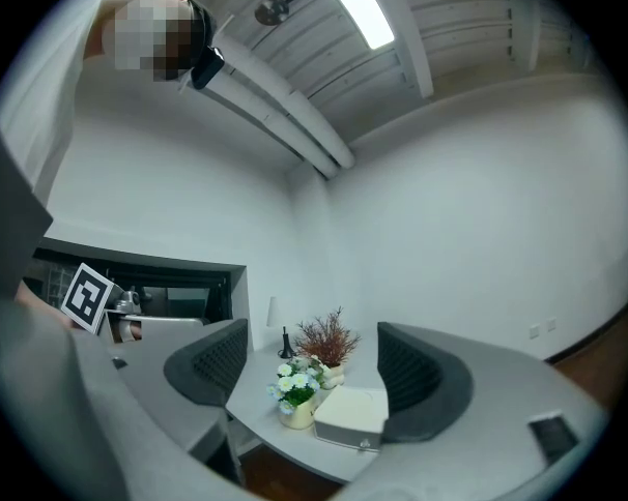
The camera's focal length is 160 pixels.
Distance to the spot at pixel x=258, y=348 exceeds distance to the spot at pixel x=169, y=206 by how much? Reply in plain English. Something like 213 mm.
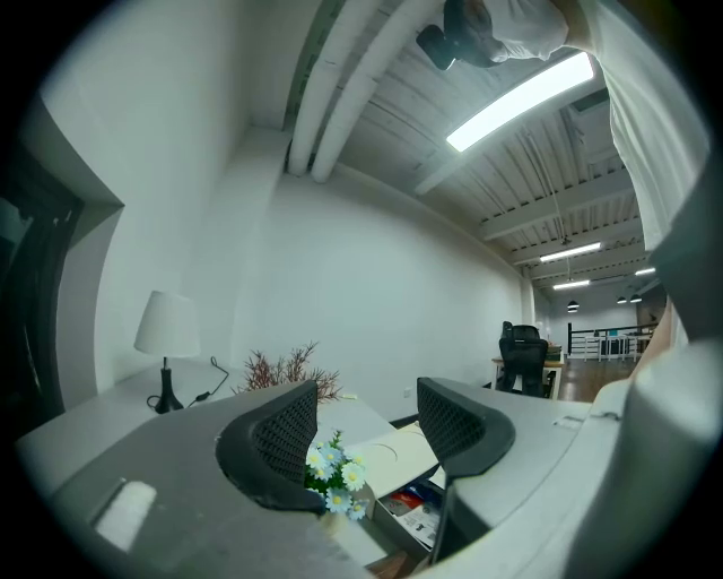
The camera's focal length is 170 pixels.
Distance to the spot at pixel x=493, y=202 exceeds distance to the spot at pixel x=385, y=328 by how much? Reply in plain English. Something like 464 mm.
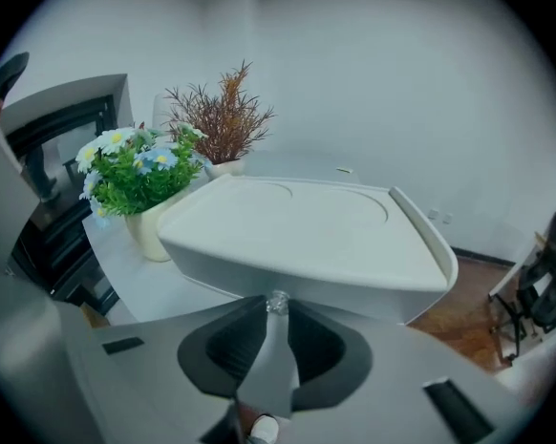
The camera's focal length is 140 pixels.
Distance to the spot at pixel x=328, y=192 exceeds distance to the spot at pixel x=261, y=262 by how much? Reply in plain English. Something like 75 mm.
